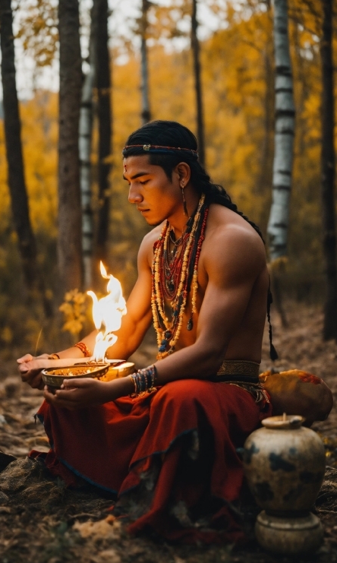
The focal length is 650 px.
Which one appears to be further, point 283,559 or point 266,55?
point 266,55

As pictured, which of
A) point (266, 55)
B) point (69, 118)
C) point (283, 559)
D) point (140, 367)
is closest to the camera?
point (283, 559)

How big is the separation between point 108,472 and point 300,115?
12.2 metres

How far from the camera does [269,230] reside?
7.30 m

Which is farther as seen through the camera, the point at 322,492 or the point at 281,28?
the point at 281,28

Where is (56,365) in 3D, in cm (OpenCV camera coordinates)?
(-62, 46, 356)

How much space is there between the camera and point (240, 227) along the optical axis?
3381mm

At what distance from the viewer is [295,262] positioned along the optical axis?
1405 cm

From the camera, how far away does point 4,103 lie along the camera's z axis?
680cm

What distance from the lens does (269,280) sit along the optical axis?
3.52m

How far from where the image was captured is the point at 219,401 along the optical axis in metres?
3.07

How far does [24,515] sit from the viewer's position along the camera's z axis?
3.07 meters

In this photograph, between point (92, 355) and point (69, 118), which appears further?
point (69, 118)

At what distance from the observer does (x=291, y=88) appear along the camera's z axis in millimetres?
6970

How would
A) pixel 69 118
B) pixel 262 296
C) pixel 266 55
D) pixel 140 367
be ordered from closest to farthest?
pixel 262 296
pixel 69 118
pixel 140 367
pixel 266 55

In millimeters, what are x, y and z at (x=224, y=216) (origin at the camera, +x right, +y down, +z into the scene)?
(306, -358, 3542)

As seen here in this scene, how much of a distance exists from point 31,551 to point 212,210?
6.44ft

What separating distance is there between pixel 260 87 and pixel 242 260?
437 inches

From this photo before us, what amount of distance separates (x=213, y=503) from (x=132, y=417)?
1.95ft

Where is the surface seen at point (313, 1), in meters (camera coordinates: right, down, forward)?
(1.87, -3.59, 8.29)

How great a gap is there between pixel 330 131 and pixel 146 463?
6060mm

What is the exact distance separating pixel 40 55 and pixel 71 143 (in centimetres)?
135

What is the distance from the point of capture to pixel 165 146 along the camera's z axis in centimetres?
349
